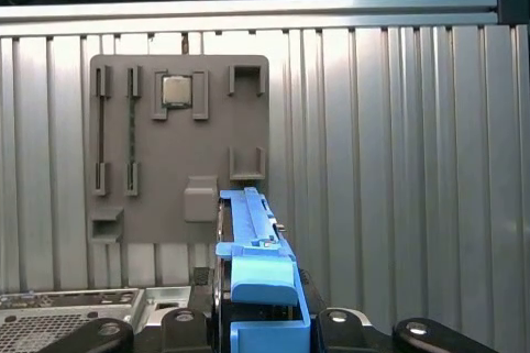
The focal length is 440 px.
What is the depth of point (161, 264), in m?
0.509
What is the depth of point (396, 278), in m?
0.516
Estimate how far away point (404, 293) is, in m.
0.516
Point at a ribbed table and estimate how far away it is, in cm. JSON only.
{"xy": [405, 154], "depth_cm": 52.0}
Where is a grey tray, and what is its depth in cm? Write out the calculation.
Pixel: (179, 177)
Endpoints: (178, 55), (178, 242)
Apparent size = 242 - 55 = 187 px
True size ≈ 21.7 cm
Depth = focal length * true size / apparent size = 440 * 21.7 / 187 = 51.1 cm
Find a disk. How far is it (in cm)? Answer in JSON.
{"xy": [256, 280], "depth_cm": 10.8}
